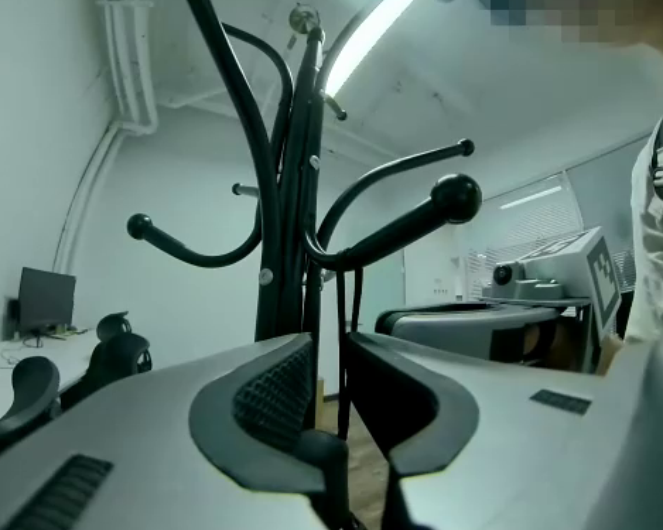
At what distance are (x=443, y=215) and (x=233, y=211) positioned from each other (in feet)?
8.136

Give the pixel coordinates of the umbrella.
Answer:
(327,465)

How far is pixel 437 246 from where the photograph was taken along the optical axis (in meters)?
2.824

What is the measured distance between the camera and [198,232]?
2.003 metres

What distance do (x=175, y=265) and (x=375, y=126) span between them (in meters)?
3.153

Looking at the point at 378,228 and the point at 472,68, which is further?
the point at 378,228

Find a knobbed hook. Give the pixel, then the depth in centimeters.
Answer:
(399,226), 9.7 centimeters

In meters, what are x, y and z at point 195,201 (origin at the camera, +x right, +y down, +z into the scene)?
(-1.470, -0.651, 1.994)

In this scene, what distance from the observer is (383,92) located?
2.100 metres

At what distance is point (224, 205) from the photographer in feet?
7.058

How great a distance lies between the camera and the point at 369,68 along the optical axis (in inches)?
69.75

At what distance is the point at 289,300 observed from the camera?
0.504 feet

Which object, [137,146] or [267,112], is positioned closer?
[137,146]

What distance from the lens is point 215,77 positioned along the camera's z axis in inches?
69.31

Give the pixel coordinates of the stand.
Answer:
(286, 197)

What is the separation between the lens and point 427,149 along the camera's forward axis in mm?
2905

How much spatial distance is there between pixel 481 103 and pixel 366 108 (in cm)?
160.5

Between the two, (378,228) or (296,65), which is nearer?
(296,65)

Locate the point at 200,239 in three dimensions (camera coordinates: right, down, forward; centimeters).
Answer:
(-137.4, -23.4, 200.8)

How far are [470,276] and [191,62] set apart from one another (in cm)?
416.5
